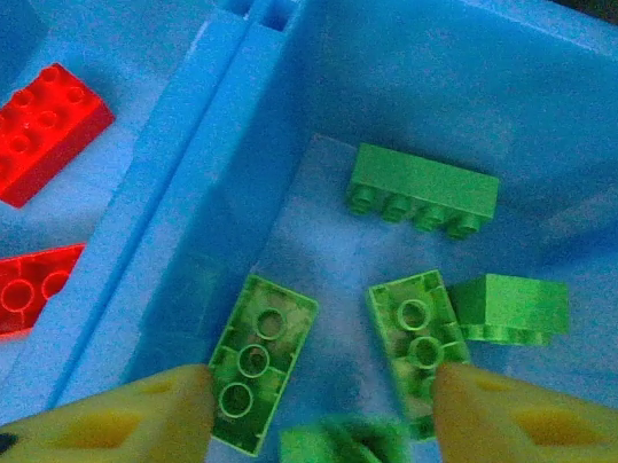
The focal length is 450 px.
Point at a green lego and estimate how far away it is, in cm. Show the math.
Pixel: (412, 312)
Endpoints: (392, 365), (463, 341)
Size in the image = √((463 - 392)² + (365 - 341)²) = 75 px
Physical size ≈ 3.0 cm
Distance from the camera = focal length × physical size / size in the image = 450 × 3.0 / 75 = 18.0 cm
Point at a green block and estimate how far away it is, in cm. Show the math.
Pixel: (261, 340)
Endpoints: (220, 439), (283, 287)
Size in the image = √((283 - 220)² + (439 - 287)²) = 165 px
Physical size ≈ 6.3 cm
Distance from the camera = focal length × physical size / size in the image = 450 × 6.3 / 165 = 17.2 cm
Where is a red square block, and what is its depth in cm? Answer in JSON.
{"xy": [20, 147], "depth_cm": 20.0}
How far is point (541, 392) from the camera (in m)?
0.075
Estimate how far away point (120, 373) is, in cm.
9.5
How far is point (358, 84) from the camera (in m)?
0.174
